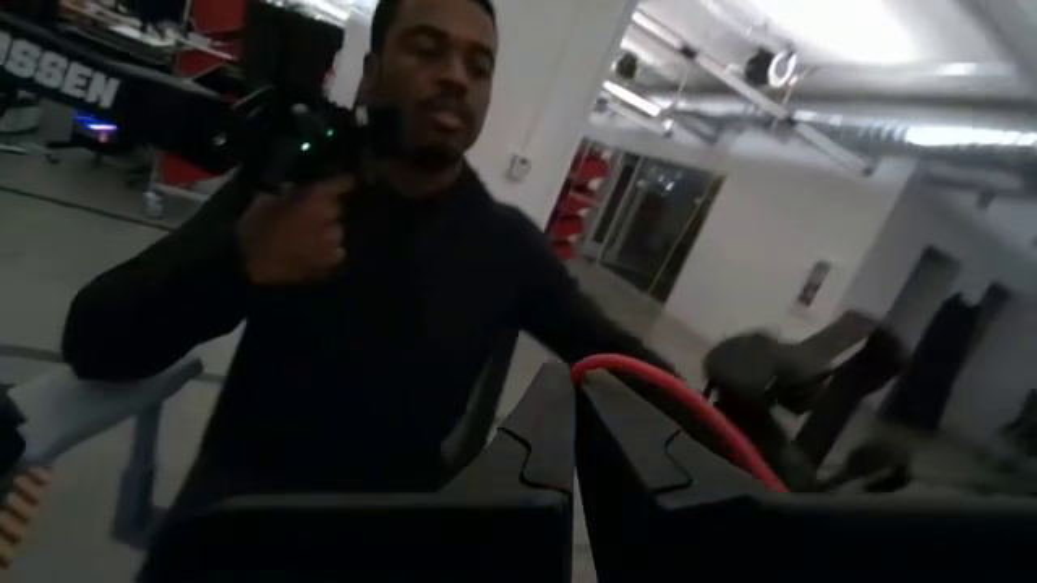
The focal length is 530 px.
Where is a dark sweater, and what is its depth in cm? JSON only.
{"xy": [365, 347], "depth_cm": 68.8}
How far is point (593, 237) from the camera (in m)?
5.900
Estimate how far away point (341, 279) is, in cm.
66.5
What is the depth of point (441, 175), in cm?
67.0
